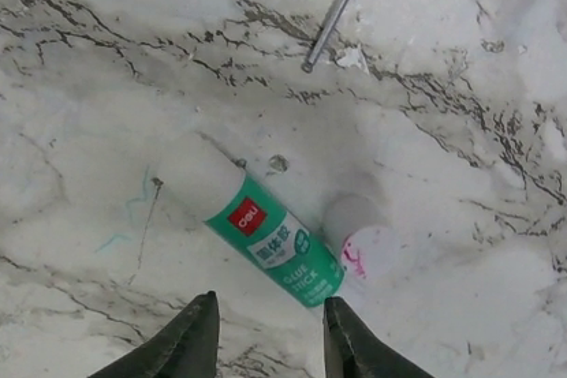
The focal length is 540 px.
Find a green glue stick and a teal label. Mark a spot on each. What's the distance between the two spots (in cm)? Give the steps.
Green glue stick: at (215, 189), depth ~ 14.7 cm
Teal label: at (254, 223), depth ~ 15.3 cm
Difference in the image plane ~ 1.4 cm
Depth difference = 15.3 - 14.7 = 0.6 cm
Total distance = sqrt(difference in the image plane**2 + depth difference**2) = sqrt(1.4**2 + 0.6**2) = 1.5 cm
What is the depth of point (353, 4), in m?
0.146
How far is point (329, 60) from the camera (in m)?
0.153
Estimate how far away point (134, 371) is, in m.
0.092
